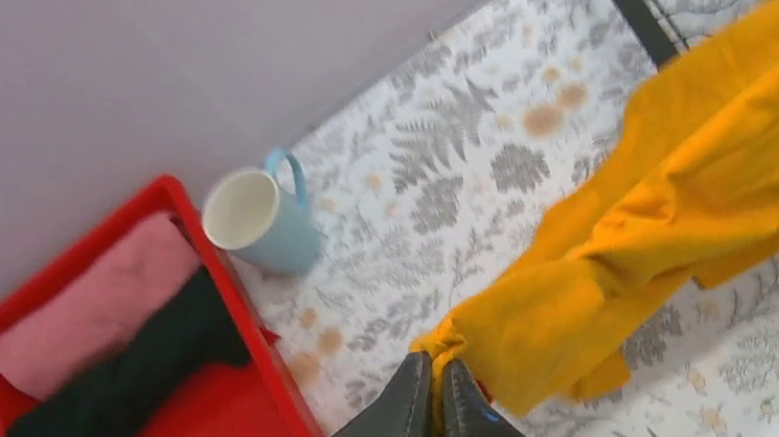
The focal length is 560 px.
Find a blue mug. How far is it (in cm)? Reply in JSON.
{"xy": [252, 218], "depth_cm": 56.9}
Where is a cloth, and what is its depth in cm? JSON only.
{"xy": [95, 316], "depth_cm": 58.8}
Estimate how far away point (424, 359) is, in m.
0.141
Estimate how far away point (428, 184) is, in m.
0.595
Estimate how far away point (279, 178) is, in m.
0.654
